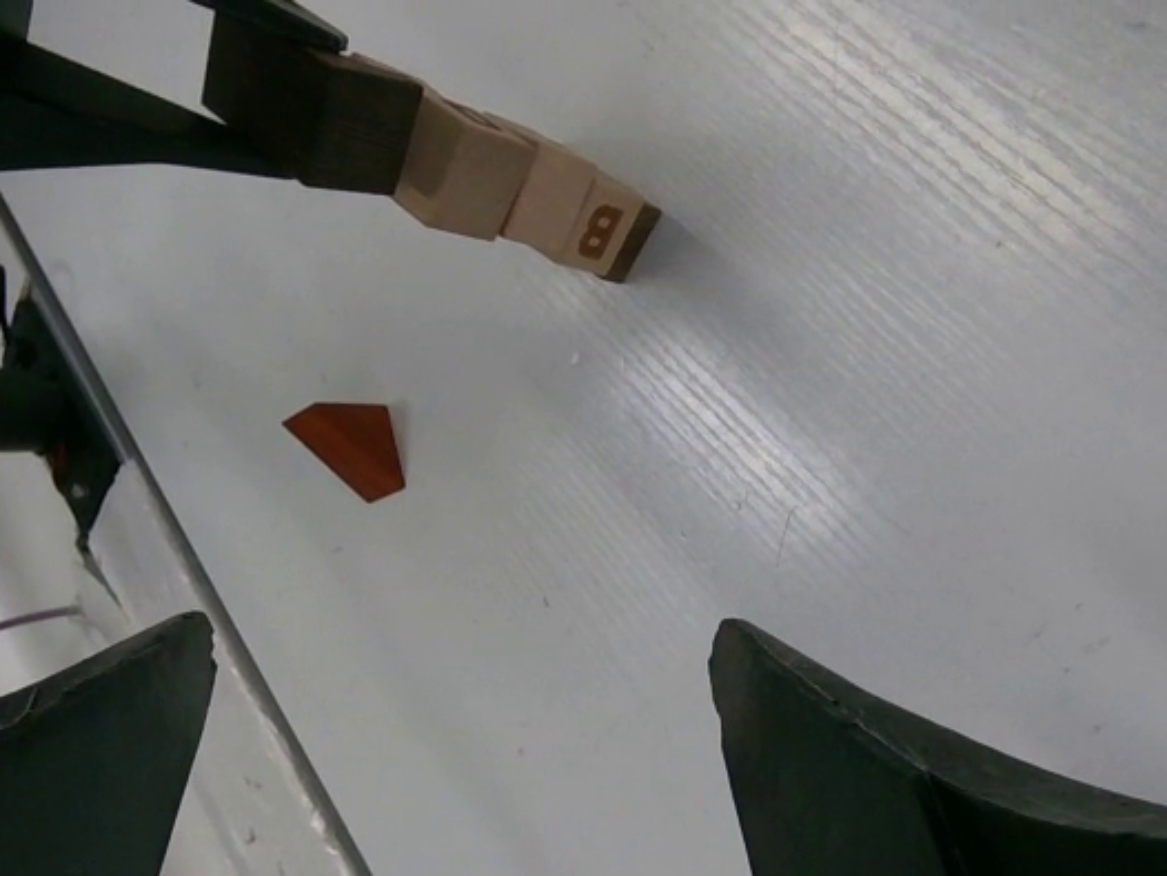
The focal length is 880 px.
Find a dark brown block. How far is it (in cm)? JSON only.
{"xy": [331, 116], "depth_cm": 21.4}
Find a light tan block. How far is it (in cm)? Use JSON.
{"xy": [464, 167], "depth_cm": 24.1}
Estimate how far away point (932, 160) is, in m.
0.252
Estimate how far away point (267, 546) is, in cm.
49.6
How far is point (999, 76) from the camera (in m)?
0.239
